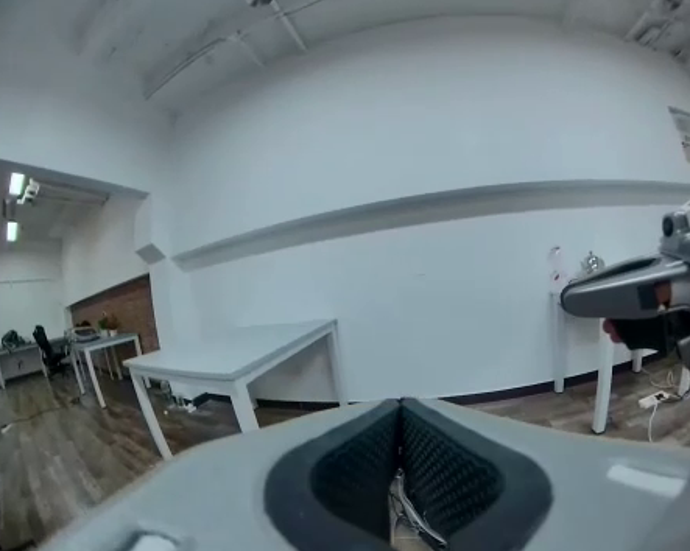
Input: Compute the depth of the spot at (268, 416) in camera coordinates.
Output: I'd say 1.83 metres.
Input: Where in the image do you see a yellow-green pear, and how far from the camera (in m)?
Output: I don't see a yellow-green pear.
